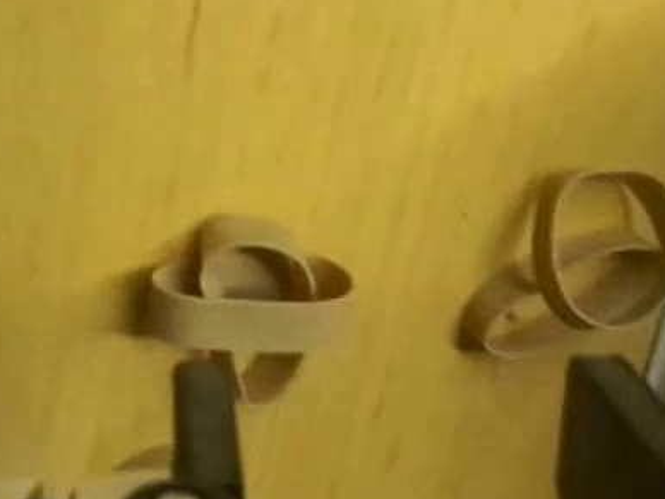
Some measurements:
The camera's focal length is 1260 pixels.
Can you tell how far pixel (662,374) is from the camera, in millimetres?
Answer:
~380 mm.
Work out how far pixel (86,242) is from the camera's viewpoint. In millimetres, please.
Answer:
~285 mm.
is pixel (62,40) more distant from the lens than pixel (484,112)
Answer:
No.
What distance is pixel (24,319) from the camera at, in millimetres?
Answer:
~287 mm.
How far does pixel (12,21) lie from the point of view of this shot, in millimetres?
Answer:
~256 mm.
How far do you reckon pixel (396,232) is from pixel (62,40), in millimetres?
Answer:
~102 mm.
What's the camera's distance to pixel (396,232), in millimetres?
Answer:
~321 mm.
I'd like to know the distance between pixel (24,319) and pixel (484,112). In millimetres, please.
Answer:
~122 mm.
